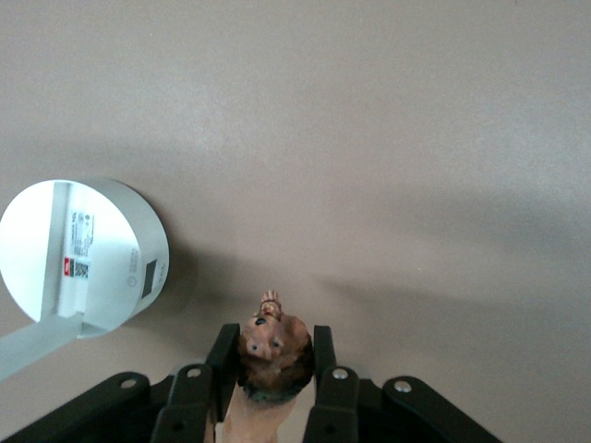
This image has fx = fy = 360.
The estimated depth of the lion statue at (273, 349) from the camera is 5.4 in.
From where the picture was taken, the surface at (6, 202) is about 11.7 in away.
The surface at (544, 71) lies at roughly 8.7 in from the camera.
